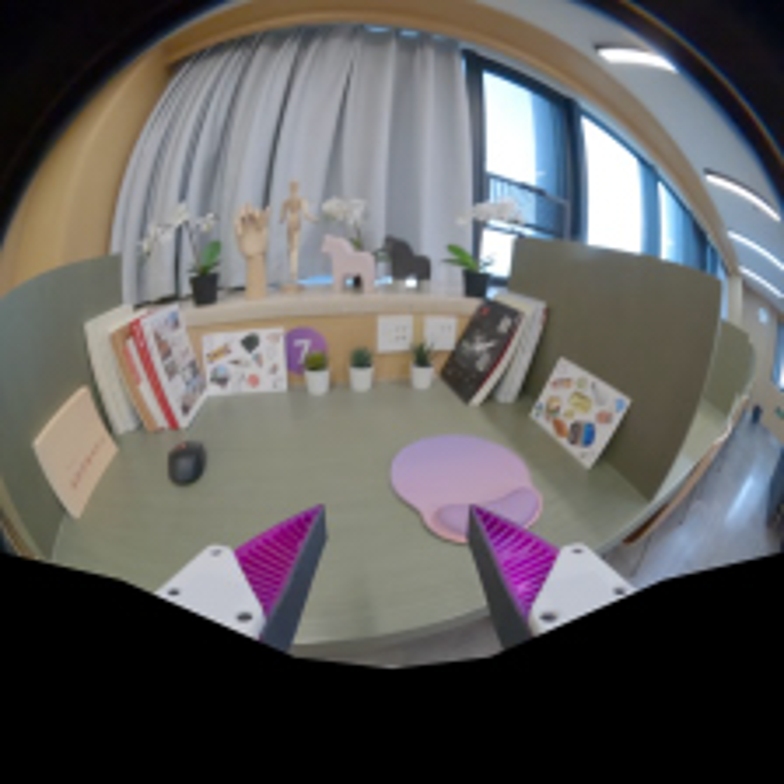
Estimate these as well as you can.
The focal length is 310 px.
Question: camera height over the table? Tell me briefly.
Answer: The camera is at 0.322 m.

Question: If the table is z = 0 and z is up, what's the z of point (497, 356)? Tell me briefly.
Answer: It's 0.116 m up.

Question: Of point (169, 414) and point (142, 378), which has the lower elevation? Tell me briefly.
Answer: It's point (169, 414).

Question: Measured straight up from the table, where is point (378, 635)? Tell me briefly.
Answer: It's 0.000 m up.

